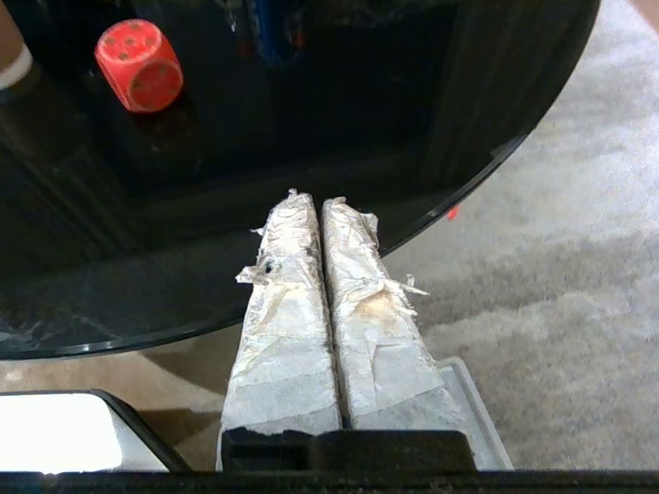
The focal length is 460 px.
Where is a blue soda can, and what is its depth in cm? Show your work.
Position in the image: (284, 30)
Edges: (249, 24), (302, 24)
Apparent size = 302 − 249 = 53 px
Physical size ≈ 4.6 cm
Distance = focal length × physical size ÷ apparent size = 460 × 4.6 ÷ 53 = 39.9 cm
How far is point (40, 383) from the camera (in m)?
0.712
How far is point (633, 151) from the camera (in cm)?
77.7
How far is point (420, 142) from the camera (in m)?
0.327
